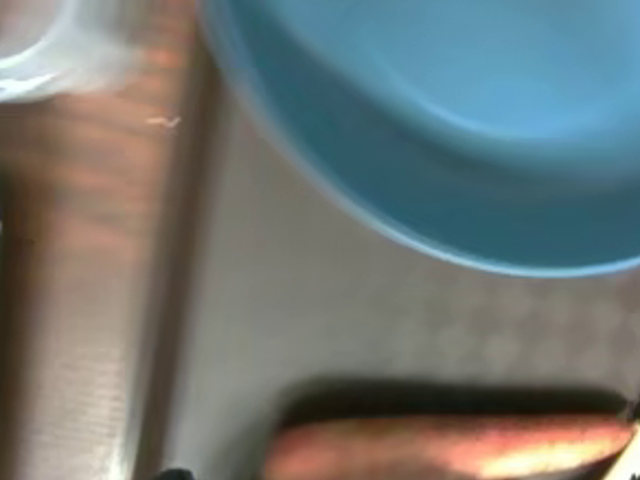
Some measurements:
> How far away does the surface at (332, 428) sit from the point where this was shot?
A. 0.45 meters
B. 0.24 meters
B.
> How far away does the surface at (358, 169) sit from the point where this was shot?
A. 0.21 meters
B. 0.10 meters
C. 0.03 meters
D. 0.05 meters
A.
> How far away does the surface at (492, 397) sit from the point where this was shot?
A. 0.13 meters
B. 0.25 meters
B.
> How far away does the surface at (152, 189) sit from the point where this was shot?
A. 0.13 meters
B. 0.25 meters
B.
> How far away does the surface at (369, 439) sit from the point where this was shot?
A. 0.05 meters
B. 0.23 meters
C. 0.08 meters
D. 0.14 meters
B.
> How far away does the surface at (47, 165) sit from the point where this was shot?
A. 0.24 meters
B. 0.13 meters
A.
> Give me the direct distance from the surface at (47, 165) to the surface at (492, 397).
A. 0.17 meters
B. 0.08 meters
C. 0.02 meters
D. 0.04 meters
A.
